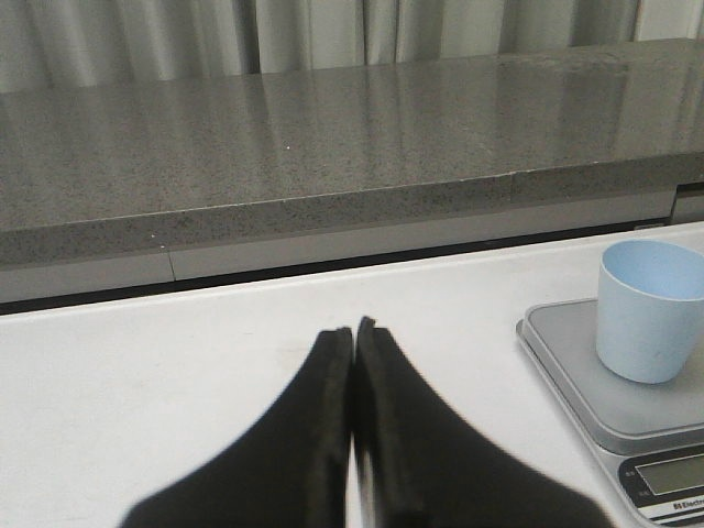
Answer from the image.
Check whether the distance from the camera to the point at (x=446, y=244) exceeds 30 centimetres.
yep

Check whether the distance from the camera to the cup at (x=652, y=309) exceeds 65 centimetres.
nope

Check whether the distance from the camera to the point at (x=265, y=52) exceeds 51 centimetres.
yep

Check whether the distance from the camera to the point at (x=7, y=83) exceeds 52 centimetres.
yep

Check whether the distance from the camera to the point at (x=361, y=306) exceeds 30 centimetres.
yep

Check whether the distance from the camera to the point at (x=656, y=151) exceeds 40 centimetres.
yep

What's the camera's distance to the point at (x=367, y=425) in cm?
9.2 centimetres

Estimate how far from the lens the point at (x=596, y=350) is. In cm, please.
42.0 centimetres

